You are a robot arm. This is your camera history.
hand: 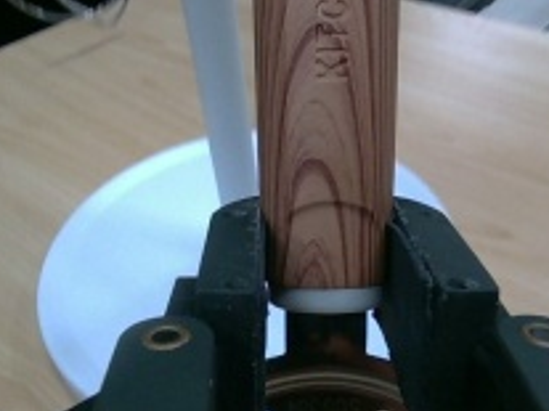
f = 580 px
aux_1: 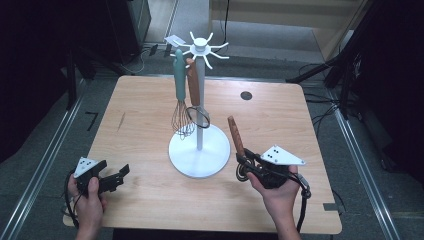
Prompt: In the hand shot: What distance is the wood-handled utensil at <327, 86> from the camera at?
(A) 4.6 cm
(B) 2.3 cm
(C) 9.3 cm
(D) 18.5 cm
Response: (C) 9.3 cm

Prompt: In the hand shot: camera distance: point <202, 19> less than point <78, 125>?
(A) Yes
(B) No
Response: (A) Yes

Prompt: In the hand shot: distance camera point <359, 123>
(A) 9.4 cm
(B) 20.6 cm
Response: (A) 9.4 cm

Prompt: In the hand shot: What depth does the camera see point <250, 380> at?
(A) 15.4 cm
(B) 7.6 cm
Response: (B) 7.6 cm

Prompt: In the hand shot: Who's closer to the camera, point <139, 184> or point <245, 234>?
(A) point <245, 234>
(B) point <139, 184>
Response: (A) point <245, 234>

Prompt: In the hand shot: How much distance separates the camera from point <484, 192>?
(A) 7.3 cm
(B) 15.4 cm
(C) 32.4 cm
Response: (C) 32.4 cm

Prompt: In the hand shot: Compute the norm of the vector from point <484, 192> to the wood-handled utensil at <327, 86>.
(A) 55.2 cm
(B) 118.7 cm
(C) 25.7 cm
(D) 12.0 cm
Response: (C) 25.7 cm

